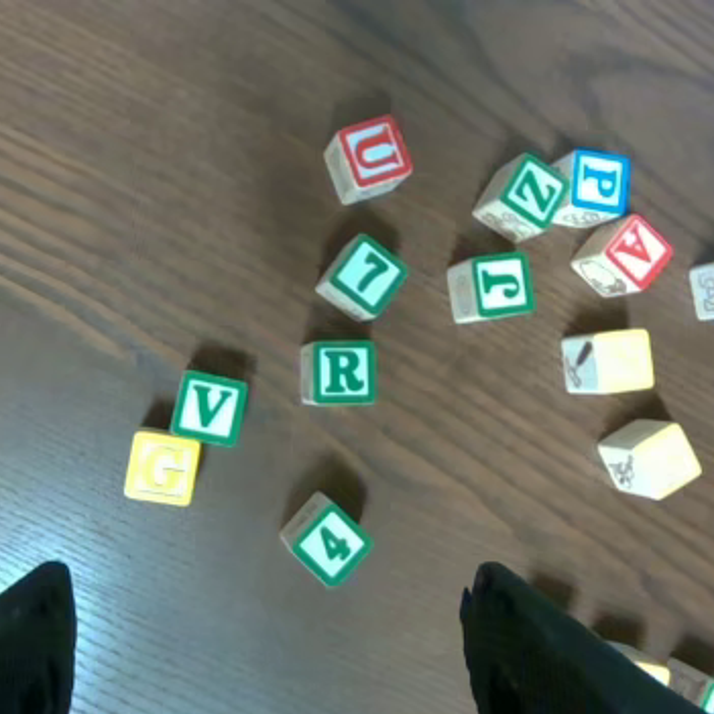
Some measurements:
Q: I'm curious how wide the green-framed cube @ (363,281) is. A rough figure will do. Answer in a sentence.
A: My estimate is 32 mm.
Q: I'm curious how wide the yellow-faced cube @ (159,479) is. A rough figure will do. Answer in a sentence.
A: My estimate is 30 mm.
